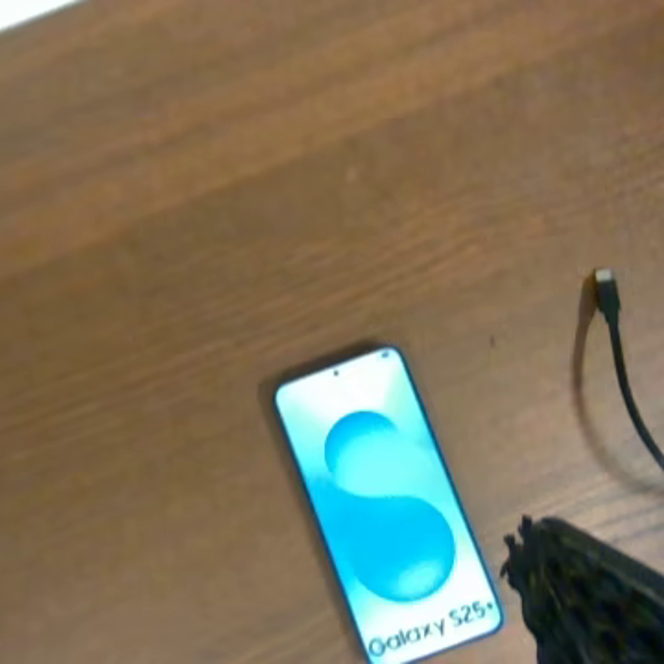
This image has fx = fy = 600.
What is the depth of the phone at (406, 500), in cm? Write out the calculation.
Physical size ≈ 7.4 cm
Opposite edges: (322, 531), (452, 484)
Size in the image = √((452 − 322)² + (531 − 484)²) = 138 px
Distance = focal length × physical size ÷ size in the image = 600 × 7.4 ÷ 138 = 32.2 cm
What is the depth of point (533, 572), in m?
0.10
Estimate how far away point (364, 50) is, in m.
0.36
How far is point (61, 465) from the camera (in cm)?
33.4
